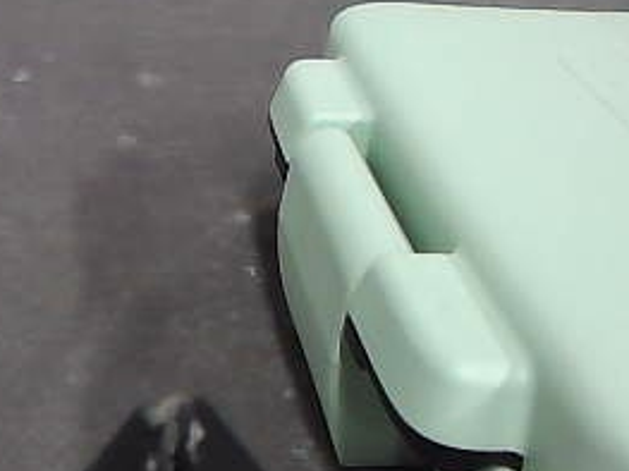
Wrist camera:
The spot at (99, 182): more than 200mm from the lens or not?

yes

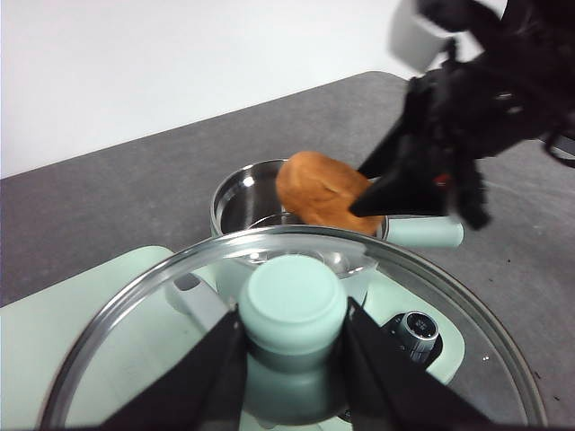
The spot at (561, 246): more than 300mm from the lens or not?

yes

